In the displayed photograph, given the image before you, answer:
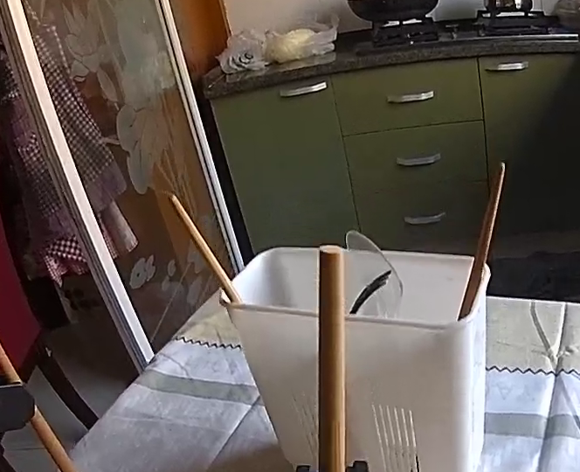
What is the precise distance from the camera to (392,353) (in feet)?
0.84

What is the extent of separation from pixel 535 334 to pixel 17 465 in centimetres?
159.9

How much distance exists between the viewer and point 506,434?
0.35 m

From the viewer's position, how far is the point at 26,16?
844mm

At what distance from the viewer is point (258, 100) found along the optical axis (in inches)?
67.28

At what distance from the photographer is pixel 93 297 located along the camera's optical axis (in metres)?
2.18

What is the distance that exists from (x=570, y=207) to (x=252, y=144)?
112.7 centimetres

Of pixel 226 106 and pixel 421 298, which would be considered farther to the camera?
pixel 226 106

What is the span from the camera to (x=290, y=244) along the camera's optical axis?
1958mm

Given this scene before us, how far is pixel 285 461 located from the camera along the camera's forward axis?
378 mm

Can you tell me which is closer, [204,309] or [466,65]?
[204,309]

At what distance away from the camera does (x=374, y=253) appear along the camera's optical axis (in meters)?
0.31

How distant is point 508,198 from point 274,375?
5.444ft

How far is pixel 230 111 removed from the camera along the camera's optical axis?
1733mm

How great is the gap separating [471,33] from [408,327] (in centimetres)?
170.4

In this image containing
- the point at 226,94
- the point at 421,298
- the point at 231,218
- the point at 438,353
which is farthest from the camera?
the point at 231,218

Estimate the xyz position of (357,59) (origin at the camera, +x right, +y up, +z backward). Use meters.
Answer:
(0.201, 0.563, -1.627)

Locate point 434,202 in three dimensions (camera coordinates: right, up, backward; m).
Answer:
(0.491, 0.126, -1.812)

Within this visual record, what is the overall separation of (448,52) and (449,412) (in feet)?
5.01

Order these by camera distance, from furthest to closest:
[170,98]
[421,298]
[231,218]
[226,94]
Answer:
[231,218], [226,94], [170,98], [421,298]

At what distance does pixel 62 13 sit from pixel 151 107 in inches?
16.85

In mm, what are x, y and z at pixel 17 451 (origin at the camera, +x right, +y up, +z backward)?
(-912, -654, -1501)
